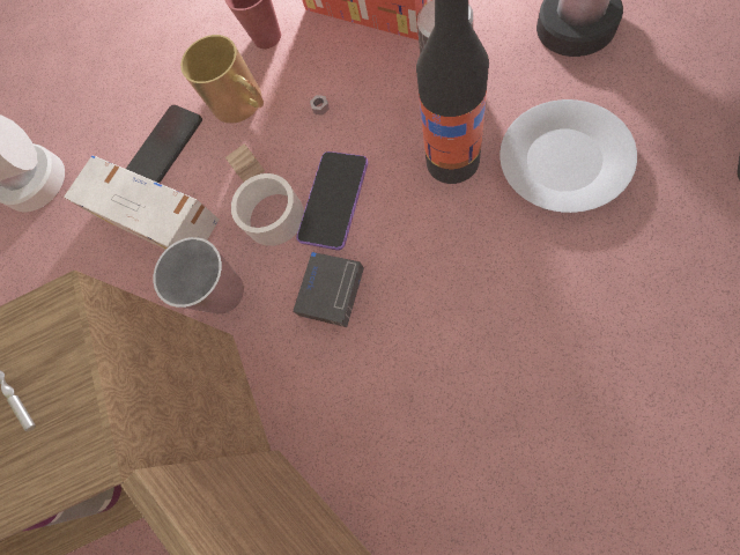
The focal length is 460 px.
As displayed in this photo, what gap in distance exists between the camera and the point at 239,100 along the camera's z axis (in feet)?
2.330

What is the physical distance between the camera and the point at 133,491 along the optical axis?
0.311 meters

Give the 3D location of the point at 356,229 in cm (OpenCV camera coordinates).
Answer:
(-1.9, -6.8, 65.2)

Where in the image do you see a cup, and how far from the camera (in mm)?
[197, 276], 645 mm

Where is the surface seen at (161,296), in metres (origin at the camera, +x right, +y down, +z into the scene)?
(-0.257, 0.024, 0.566)

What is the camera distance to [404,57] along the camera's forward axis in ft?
2.395

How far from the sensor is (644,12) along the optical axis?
2.227ft

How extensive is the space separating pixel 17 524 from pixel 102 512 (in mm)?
313

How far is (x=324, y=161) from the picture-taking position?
687 millimetres

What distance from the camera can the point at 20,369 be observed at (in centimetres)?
35.6

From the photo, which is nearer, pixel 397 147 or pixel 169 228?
pixel 169 228

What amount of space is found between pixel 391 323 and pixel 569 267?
238mm

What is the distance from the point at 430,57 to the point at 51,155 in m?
0.661

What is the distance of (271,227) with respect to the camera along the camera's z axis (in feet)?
2.041

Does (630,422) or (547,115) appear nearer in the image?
(630,422)

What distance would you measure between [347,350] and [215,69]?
0.505 metres

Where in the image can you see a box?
(139, 205)

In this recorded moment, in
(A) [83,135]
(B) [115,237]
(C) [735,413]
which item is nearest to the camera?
(C) [735,413]

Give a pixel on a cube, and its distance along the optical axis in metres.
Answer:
(244, 163), 0.676 metres

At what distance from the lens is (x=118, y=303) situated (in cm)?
40.8
